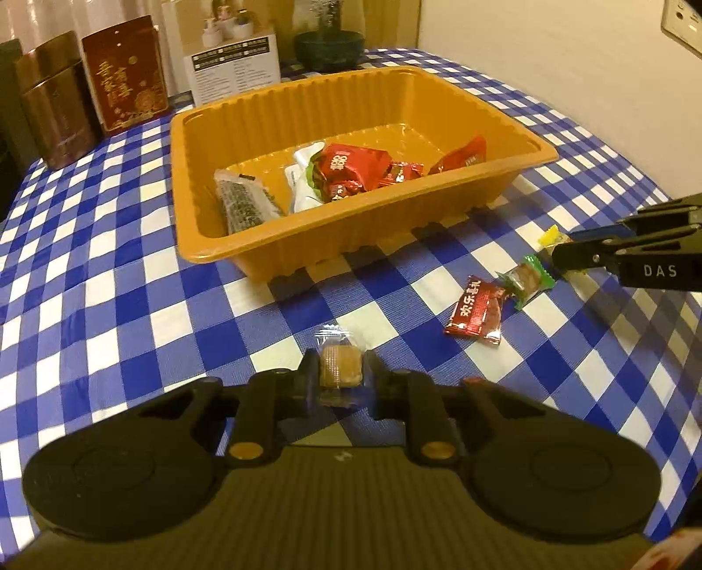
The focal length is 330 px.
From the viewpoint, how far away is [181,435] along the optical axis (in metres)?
0.060

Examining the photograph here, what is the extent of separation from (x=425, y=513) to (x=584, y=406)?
0.174 meters

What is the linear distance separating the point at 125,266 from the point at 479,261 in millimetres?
267

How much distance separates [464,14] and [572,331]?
0.664 meters

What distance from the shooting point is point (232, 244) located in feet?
0.474

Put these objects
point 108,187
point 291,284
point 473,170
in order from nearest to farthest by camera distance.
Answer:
point 473,170
point 291,284
point 108,187

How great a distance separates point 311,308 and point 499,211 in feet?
0.593

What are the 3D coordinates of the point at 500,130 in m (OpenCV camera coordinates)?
(0.138, -0.128, 0.242)

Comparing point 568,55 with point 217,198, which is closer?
point 217,198

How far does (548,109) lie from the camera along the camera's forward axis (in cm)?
43.1

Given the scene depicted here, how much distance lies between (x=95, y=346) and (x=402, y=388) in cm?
19.9

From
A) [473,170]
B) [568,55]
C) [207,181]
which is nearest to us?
[473,170]

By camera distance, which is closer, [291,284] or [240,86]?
[291,284]

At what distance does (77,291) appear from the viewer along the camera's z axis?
197 millimetres

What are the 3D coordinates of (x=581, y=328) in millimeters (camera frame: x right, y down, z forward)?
(166, 36, 182)

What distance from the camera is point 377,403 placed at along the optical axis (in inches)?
3.73

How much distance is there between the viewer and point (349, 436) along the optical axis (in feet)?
0.490

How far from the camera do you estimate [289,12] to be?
44.7 cm

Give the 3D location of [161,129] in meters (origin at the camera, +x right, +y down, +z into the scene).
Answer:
(-0.253, -0.207, 0.373)

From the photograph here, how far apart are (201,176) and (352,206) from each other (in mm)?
130

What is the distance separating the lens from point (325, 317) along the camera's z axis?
19.5 cm

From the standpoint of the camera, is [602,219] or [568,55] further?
[568,55]

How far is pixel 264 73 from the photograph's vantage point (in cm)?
40.4
